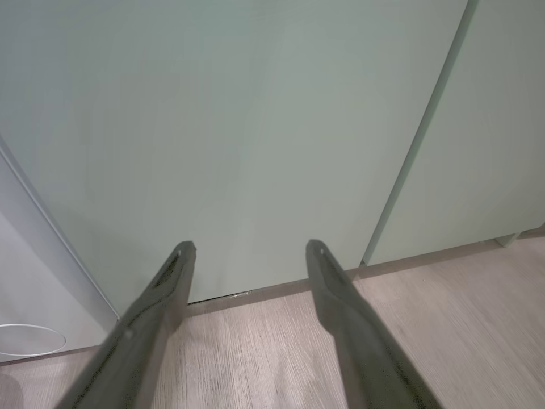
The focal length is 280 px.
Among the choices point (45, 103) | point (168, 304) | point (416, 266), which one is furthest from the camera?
point (416, 266)

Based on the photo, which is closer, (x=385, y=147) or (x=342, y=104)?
(x=342, y=104)

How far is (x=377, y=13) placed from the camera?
250 millimetres

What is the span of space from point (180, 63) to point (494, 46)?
1.031 ft

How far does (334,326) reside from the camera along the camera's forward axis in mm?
81

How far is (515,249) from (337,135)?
26.88 inches

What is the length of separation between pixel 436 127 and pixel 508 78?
0.297 ft

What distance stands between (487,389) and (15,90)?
728mm

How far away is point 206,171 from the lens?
29.3cm

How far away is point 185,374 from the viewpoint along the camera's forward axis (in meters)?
0.44

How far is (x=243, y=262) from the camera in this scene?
413mm

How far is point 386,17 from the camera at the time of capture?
254mm

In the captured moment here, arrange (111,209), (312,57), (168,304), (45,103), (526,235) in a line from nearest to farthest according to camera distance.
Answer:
(168,304)
(45,103)
(312,57)
(111,209)
(526,235)

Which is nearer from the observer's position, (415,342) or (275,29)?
(275,29)

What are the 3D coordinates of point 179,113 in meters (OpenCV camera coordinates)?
(-0.082, -0.081, 0.248)

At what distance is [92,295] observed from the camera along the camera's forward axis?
36.8cm

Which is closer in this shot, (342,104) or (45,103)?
(45,103)

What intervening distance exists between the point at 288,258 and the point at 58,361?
0.45m

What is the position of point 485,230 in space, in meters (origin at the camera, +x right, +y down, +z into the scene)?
(0.419, 0.052, 0.570)

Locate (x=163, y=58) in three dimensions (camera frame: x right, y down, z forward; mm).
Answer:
(-84, -113, 218)

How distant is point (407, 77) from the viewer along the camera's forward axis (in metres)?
0.30

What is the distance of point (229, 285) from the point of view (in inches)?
17.38

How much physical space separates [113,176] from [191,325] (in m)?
0.36
